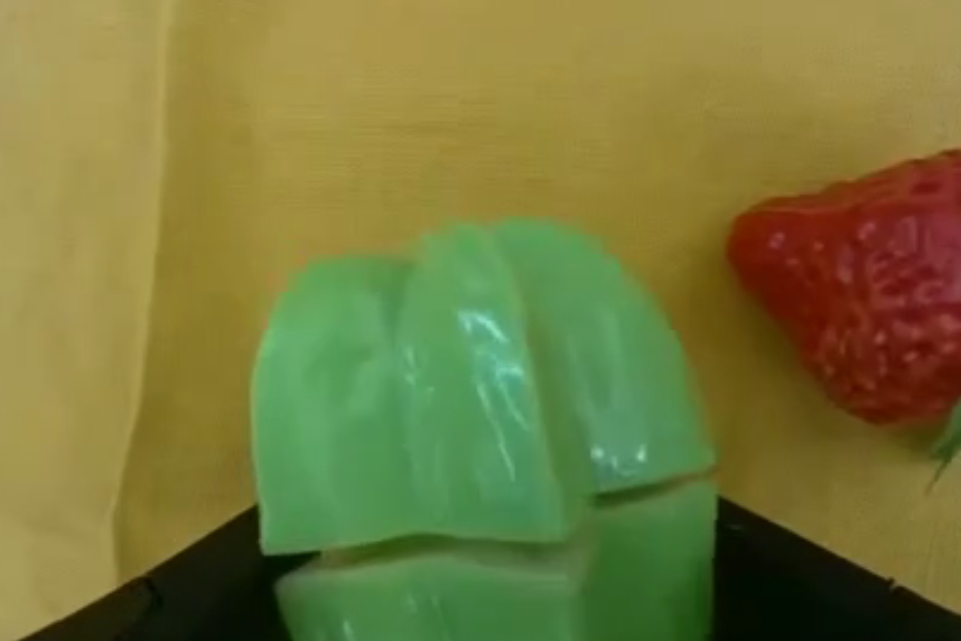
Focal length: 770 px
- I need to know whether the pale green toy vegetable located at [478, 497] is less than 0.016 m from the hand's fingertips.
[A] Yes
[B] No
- B
